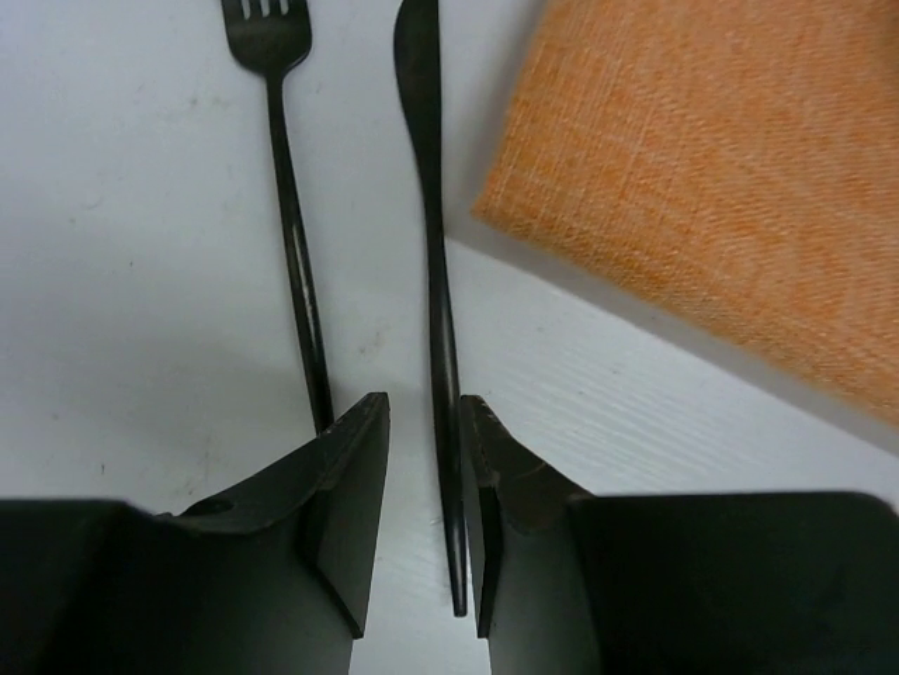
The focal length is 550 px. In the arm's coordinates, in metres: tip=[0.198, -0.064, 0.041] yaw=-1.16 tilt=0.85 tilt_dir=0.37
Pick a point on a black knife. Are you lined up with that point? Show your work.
Black knife: pixel (433, 211)
Spot straight below the gripper: (431, 391)
Error right in the image ≈ 0.001 m
Error up in the image ≈ 0.058 m
Image right, in the arm's axes = (cos(yaw), sin(yaw)) = (cos(-1.16), sin(-1.16)) = (0.399, -0.917)
Image up, in the arm's axes = (-sin(yaw), cos(yaw)) = (0.917, 0.399)
Move = error right × image right + error up × image up = 0.001 × (0.399, -0.917) + 0.058 × (0.917, 0.399) = (0.054, 0.022) m
Goal = tip + move = (0.198, -0.064) + (0.054, 0.022) = (0.252, -0.042) m
Distance to move = √(0.054² + 0.022²) = 0.058 m
Lined up (within 0.02 m)? 0.058 ≥ 0.02, so no
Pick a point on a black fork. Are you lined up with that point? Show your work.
Black fork: pixel (288, 197)
Spot straight below the gripper: (431, 391)
Error right in the image ≈ -0.044 m
Error up in the image ≈ 0.062 m
Image right, in the arm's axes = (cos(yaw), sin(yaw)) = (cos(-1.16), sin(-1.16)) = (0.399, -0.917)
Image up, in the arm's axes = (-sin(yaw), cos(yaw)) = (0.917, 0.399)
Move = error right × image right + error up × image up = -0.044 × (0.399, -0.917) + 0.062 × (0.917, 0.399) = (0.039, 0.065) m
Goal = tip + move = (0.198, -0.064) + (0.039, 0.065) = (0.237, 0.001) m
Distance to move = √(0.039² + 0.065²) = 0.076 m
Lined up (within 0.02 m)? 0.076 ≥ 0.02, so no
